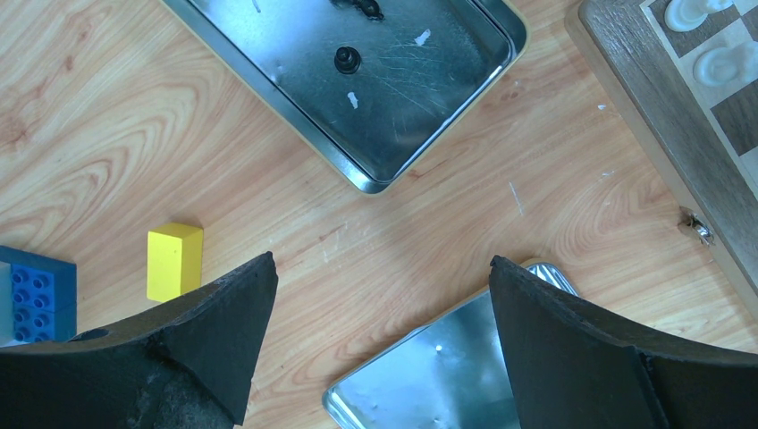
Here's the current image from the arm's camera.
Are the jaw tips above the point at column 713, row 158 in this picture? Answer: No
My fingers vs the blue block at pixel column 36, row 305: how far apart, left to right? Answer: Left 25.5 centimeters
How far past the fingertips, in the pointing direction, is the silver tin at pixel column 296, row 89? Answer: 13.2 centimeters
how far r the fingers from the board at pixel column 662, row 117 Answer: 16.9 centimeters
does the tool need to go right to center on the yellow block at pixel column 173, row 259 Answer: No
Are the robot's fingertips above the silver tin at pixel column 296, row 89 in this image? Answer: No
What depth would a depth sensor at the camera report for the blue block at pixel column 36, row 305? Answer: 28.0 centimeters
